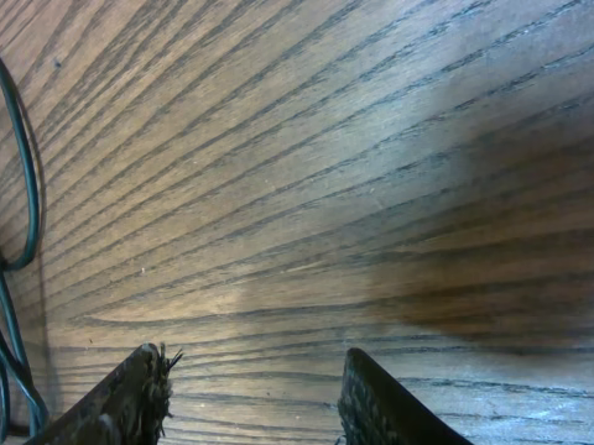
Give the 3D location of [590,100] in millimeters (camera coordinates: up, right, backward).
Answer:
(24, 57, -84)

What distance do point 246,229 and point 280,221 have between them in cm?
1.2

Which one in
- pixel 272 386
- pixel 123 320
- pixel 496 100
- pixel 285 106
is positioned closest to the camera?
pixel 496 100

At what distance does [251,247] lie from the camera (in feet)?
0.41

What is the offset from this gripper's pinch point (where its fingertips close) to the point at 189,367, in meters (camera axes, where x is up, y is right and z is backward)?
(-0.021, -0.031, -0.055)

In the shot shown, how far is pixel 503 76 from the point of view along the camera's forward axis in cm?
8.9

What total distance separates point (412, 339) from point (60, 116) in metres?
0.15

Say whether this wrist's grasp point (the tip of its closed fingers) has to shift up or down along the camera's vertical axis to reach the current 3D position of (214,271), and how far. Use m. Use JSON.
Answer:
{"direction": "up", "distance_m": 0.018}

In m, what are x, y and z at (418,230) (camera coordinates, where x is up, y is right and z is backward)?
(-0.002, 0.030, -0.103)

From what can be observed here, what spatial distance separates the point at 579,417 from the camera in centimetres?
9.6

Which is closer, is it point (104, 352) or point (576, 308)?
point (576, 308)

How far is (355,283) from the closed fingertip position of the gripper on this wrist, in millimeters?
36

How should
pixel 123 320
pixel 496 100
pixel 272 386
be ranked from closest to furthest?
pixel 496 100 → pixel 272 386 → pixel 123 320

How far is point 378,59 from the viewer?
0.10 meters

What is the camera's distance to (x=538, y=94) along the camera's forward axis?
0.09 metres

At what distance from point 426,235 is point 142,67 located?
0.338ft

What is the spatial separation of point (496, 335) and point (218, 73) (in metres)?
0.10

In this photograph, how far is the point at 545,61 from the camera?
8.5 cm

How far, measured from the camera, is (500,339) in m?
0.10

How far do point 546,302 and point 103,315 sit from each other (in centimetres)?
15.8

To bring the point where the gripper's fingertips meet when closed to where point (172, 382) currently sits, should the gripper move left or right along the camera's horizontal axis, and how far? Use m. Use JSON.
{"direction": "left", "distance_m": 0.040}

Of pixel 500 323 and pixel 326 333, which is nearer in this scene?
pixel 500 323

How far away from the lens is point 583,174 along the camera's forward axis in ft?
0.28

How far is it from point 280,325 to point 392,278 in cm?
4.0

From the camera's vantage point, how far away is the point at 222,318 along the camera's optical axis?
0.14m

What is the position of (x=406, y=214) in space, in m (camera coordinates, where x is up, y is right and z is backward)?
(0.002, 0.027, -0.103)

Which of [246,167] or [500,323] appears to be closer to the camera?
[500,323]
